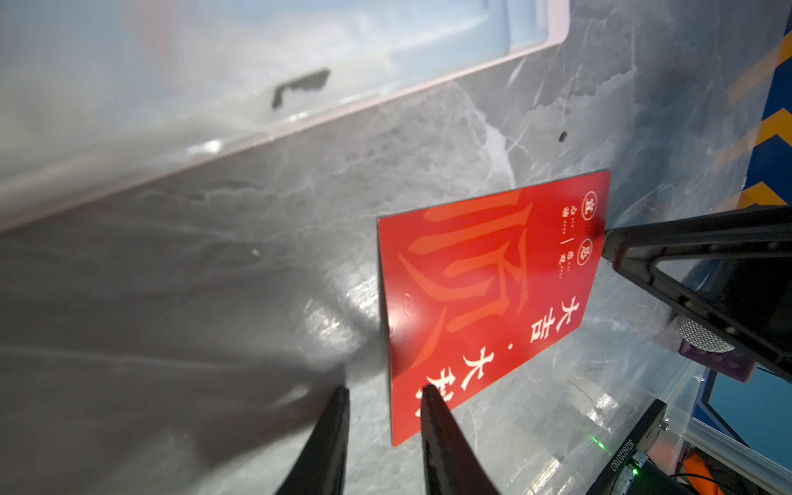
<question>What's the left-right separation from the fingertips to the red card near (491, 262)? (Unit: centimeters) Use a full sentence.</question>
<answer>To line the gripper up with the red card near (491, 262), it needs to move 4.4 centimeters to the right.</answer>
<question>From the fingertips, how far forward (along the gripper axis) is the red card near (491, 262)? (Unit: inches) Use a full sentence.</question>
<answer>Along the gripper's pointing direction, the red card near (491, 262) lies ahead of the fingertips by 1.5 inches.</answer>
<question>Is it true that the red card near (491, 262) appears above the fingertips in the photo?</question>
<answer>Yes.</answer>
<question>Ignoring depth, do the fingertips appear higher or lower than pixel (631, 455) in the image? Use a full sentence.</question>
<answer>The fingertips are higher in the image.</answer>
